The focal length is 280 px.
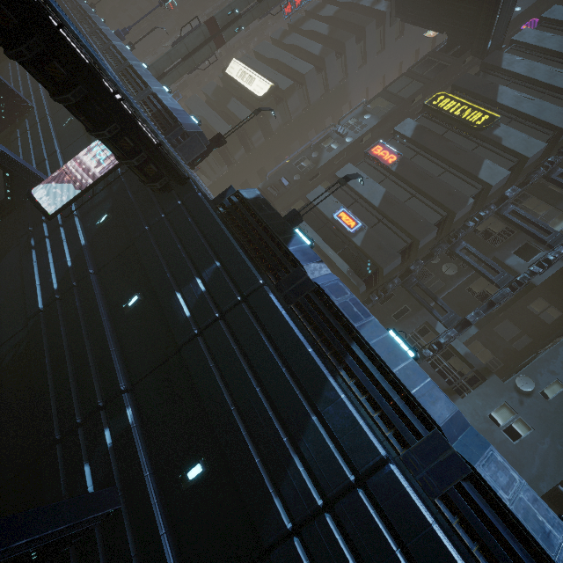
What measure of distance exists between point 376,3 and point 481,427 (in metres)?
45.9

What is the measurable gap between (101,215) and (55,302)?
15.8 feet

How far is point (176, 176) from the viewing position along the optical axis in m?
12.4

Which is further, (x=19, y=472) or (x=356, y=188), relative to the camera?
(x=356, y=188)

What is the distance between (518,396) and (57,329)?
77.9 ft

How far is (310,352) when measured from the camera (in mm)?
8117

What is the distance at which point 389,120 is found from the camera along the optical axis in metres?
26.3

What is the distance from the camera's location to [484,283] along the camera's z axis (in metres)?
20.5

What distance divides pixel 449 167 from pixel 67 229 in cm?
2451

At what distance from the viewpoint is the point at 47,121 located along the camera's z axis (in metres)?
21.1

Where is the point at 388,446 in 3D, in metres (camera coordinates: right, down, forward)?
(2.66, 4.11, 7.01)

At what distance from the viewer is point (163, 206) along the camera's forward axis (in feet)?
42.2

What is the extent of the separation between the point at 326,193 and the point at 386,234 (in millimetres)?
5869

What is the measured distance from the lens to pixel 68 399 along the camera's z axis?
10.1 metres

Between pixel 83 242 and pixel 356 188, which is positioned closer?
pixel 83 242

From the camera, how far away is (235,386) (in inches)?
331

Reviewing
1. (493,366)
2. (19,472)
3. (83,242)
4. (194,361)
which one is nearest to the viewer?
(194,361)

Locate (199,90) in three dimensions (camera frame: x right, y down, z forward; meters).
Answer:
(-15.80, -36.75, 54.06)

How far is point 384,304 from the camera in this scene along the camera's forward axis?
2048cm

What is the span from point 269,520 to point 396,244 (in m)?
17.0

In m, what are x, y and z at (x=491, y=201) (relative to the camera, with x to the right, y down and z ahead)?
(14.08, -5.34, 18.89)

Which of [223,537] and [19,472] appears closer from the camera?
[223,537]

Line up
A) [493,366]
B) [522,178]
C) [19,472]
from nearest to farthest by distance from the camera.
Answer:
[19,472] < [522,178] < [493,366]
